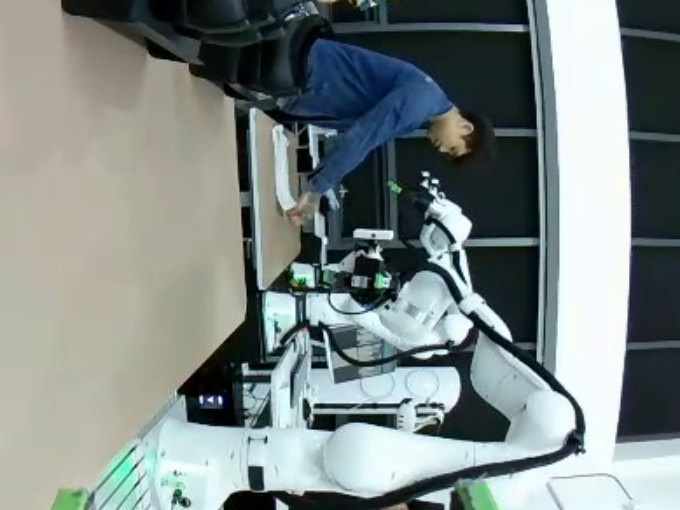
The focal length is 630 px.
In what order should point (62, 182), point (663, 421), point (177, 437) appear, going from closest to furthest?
point (62, 182) → point (177, 437) → point (663, 421)

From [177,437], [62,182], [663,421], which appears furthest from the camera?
[663,421]

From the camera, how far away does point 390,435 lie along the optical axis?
983 millimetres

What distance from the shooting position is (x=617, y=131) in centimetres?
420.7

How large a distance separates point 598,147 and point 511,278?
3.951ft

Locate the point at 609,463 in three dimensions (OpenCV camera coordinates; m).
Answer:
(2.148, 1.574, 4.493)

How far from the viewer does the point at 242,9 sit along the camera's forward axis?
0.521m

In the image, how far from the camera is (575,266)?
4385 mm

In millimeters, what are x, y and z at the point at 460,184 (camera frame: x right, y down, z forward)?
(900, -534, 4666)

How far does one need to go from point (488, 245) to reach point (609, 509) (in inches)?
83.61

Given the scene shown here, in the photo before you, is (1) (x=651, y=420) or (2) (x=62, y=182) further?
(1) (x=651, y=420)

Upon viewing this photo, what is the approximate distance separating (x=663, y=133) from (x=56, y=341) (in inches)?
182.63

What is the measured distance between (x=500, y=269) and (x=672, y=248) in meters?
1.346

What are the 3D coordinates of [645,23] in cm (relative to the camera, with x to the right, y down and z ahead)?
(222.9, -171.2, 404.7)

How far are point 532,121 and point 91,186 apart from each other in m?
4.408

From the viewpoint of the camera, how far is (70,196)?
0.480 meters

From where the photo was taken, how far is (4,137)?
1.246ft

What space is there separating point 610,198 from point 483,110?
1.116 metres

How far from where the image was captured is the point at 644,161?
4.239m

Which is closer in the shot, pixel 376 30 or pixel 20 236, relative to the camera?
pixel 20 236

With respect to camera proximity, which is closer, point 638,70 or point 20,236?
point 20,236

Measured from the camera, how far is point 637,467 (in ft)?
14.470

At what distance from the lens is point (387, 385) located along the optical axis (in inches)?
138.78
